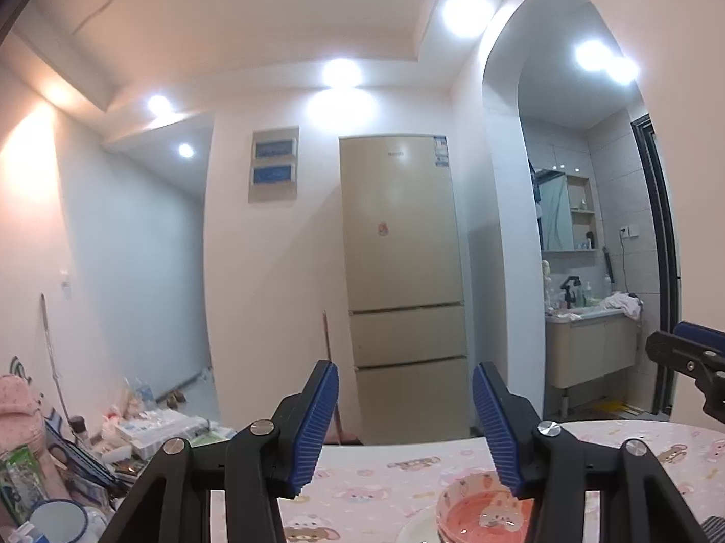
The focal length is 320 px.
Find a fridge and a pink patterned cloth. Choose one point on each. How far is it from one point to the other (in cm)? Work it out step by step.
Fridge: pixel (402, 255), depth ~ 136.2 cm
Pink patterned cloth: pixel (343, 526), depth ~ 33.3 cm
Gap in the image plane ~ 47.1 cm
Depth gap = 136.2 - 33.3 = 102.9 cm
Straight-line distance = sqrt(gap in the image plane**2 + depth gap**2) = sqrt(47.1**2 + 102.9**2) = 113.2 cm
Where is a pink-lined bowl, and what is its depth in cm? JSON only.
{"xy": [479, 517], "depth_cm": 26.1}
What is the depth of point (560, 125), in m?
2.113
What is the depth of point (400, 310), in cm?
135.4
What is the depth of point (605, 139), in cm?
193.2
